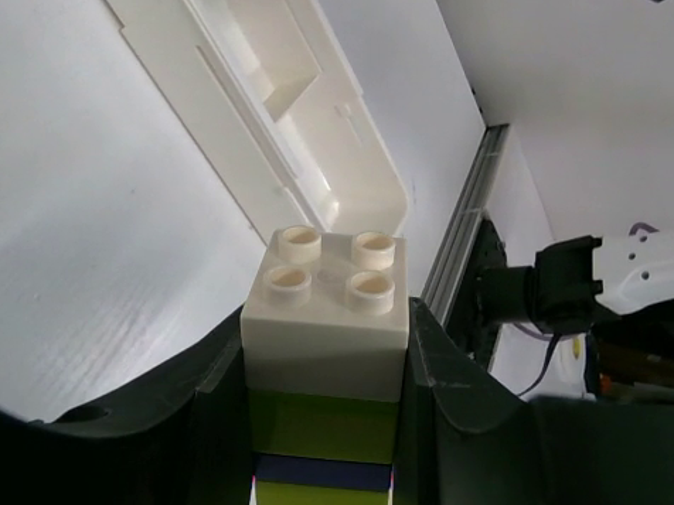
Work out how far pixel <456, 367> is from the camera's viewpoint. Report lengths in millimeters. 99 millimeters
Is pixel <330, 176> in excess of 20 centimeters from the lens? yes
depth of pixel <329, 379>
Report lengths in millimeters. 118 millimeters
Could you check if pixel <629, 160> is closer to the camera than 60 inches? yes
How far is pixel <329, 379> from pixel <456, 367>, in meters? 0.031 meters
